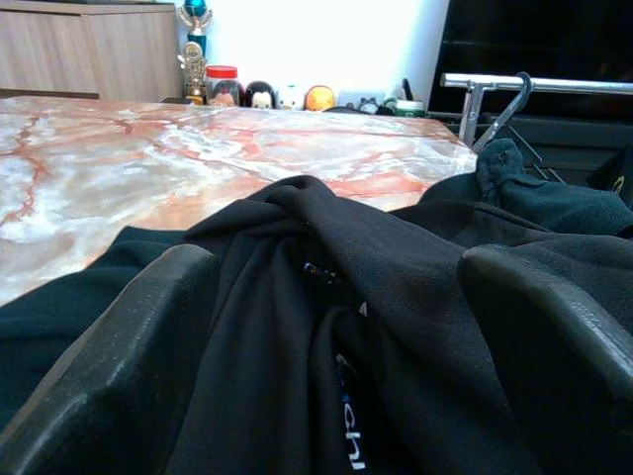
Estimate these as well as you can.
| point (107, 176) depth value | 45.0 centimetres |
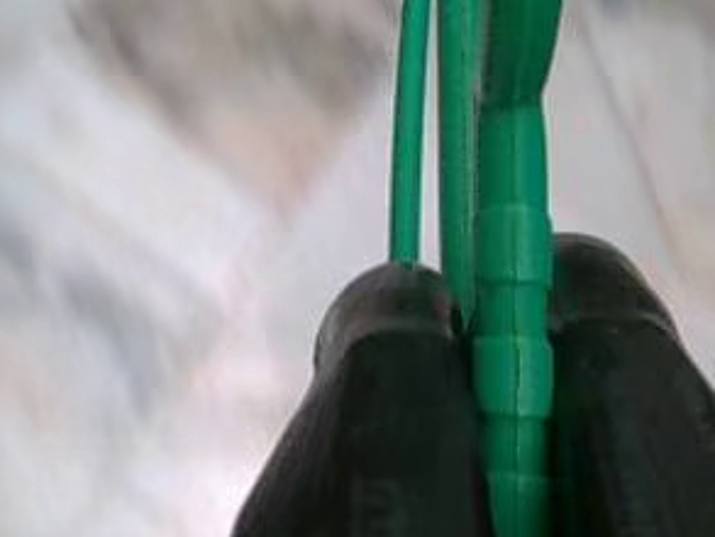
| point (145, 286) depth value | 84.7 centimetres |
